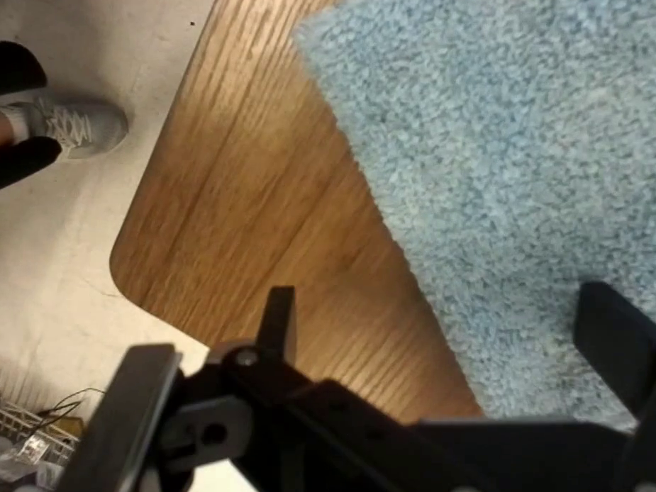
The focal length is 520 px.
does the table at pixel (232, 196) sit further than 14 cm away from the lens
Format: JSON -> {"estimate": true}
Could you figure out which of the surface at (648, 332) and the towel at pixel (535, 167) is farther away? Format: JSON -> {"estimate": "towel at pixel (535, 167)"}
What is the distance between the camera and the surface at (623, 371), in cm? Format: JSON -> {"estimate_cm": 12.3}
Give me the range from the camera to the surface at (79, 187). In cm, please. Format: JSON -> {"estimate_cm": 104.5}
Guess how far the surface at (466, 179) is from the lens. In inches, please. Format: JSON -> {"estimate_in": 5.6}
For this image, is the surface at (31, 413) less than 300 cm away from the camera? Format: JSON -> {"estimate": true}
